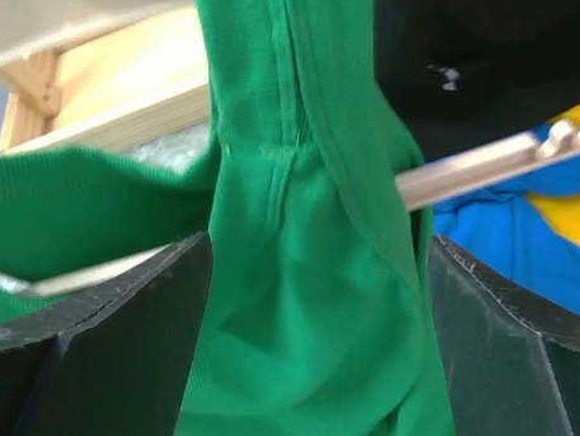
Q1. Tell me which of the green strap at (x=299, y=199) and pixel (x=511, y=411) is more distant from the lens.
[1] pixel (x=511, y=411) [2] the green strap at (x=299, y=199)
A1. 2

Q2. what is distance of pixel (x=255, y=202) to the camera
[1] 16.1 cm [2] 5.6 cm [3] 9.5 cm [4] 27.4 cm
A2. 1

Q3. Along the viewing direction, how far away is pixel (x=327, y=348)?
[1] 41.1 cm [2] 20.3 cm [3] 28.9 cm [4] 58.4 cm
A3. 2

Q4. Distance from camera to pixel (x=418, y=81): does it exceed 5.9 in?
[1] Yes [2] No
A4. 1

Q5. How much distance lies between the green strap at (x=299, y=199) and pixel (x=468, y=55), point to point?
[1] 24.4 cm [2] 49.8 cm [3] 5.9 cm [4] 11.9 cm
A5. 1

